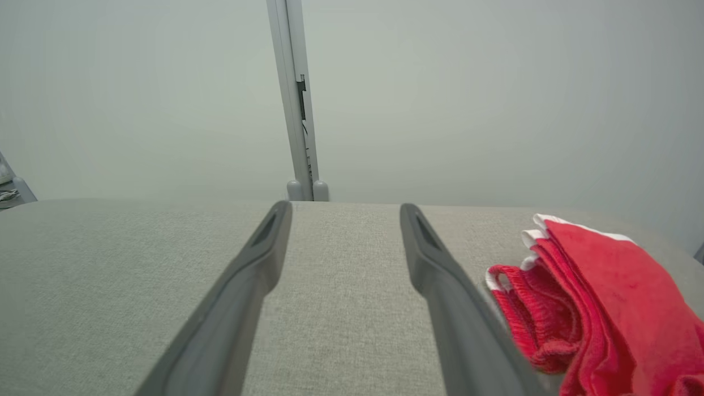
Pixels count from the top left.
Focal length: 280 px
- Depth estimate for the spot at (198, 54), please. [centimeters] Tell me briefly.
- About 58.3cm from the camera.
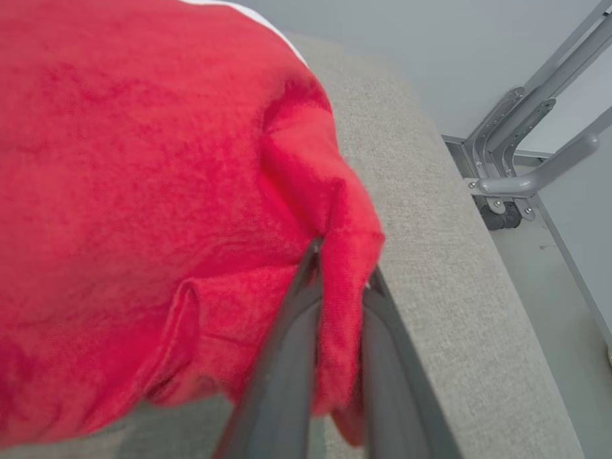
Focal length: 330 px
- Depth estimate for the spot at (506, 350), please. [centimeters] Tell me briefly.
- About 16.7cm from the camera.
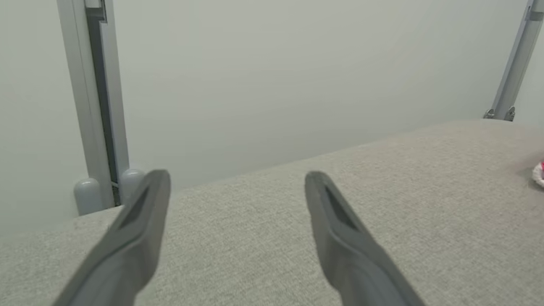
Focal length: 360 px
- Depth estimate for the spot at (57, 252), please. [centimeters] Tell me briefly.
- About 22.5cm from the camera.
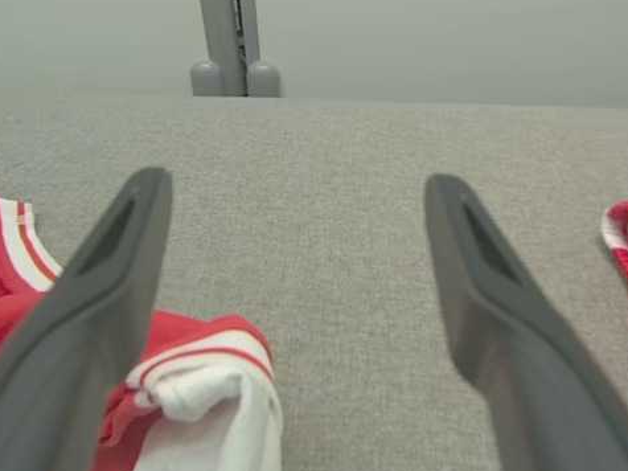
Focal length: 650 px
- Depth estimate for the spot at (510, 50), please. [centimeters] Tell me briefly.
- About 68.5cm from the camera.
